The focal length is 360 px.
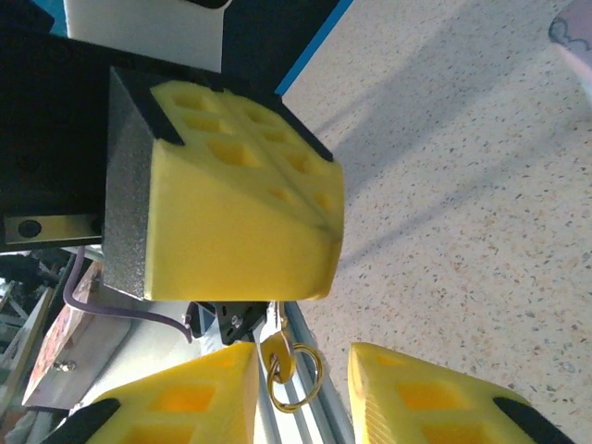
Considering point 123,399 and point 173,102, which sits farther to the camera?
point 173,102

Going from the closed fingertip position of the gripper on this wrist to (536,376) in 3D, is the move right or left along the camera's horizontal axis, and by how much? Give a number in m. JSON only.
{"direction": "right", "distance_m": 0.122}

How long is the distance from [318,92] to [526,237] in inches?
14.82

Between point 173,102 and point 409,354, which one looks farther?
point 409,354

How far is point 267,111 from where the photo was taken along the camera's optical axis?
0.348 feet

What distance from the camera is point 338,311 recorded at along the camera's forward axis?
12.09 inches

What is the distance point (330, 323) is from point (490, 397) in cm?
25.0

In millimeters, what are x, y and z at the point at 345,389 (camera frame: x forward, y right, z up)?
(267, 36, -122)

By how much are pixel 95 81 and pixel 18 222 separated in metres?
0.048

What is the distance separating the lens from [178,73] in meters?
0.111

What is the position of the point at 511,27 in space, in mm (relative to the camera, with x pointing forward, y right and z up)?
(298, 178, 165)

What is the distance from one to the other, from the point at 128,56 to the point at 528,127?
0.833ft

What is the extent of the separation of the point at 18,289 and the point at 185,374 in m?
3.621

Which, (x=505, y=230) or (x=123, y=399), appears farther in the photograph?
(x=505, y=230)

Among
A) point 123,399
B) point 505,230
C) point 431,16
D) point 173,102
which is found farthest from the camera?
point 431,16

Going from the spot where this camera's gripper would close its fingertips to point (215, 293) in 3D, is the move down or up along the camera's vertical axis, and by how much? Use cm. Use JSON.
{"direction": "up", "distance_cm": 2.1}

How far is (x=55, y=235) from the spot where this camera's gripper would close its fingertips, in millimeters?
88

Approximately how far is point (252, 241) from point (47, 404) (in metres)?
0.846

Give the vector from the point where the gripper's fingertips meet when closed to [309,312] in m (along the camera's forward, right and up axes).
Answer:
(0.239, 0.010, -0.045)

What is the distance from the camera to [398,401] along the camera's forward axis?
0.207ft

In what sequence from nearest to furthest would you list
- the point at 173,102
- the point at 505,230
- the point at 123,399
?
the point at 123,399 → the point at 173,102 → the point at 505,230

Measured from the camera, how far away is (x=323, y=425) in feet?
0.878

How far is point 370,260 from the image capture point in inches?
11.95

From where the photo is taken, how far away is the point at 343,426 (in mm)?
255

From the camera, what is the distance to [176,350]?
503 millimetres

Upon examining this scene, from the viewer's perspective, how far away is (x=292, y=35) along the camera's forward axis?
64.4cm

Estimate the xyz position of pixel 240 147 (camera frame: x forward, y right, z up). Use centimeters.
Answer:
(8.1, -1.3, 1.7)
